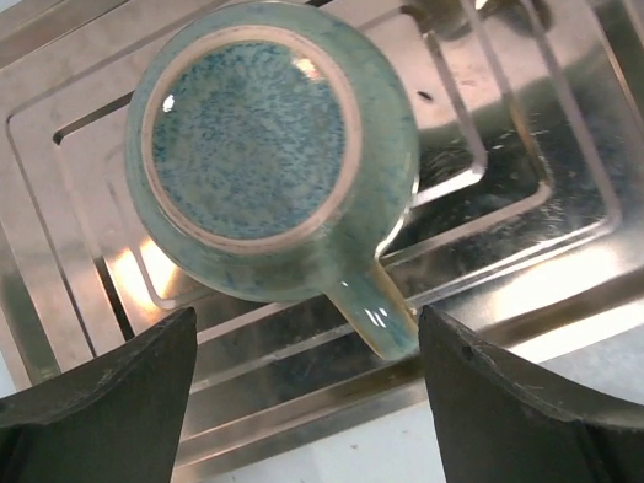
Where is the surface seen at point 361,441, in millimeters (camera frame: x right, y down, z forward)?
(20, 99, 234)

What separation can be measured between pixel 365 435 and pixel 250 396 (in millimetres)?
61

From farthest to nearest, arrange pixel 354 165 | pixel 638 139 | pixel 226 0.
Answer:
pixel 226 0
pixel 638 139
pixel 354 165

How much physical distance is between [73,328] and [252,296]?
0.14 metres

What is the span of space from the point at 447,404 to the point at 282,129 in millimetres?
94

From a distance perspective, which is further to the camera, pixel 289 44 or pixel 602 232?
pixel 602 232

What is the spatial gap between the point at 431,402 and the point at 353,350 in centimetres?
9.9

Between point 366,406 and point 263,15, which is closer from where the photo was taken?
point 263,15

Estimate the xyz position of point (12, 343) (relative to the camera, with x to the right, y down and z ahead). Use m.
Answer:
(-0.169, 0.056, 0.255)

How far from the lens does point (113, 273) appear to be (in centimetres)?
25.1

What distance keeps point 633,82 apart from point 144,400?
0.759ft

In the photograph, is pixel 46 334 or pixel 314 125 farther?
pixel 46 334

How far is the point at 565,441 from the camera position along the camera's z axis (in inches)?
2.47

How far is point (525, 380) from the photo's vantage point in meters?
0.09

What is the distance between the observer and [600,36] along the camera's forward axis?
216 mm

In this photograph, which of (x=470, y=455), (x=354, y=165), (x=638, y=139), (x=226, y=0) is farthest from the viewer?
(x=226, y=0)

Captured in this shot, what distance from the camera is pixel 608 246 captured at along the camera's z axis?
0.706ft

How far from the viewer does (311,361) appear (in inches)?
9.24

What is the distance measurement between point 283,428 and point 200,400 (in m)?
0.05

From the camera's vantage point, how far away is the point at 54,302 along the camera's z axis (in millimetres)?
255

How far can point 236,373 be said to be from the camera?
24.1cm

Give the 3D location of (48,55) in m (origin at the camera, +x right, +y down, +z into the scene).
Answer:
(-0.146, -0.099, 0.257)

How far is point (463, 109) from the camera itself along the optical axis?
226 millimetres
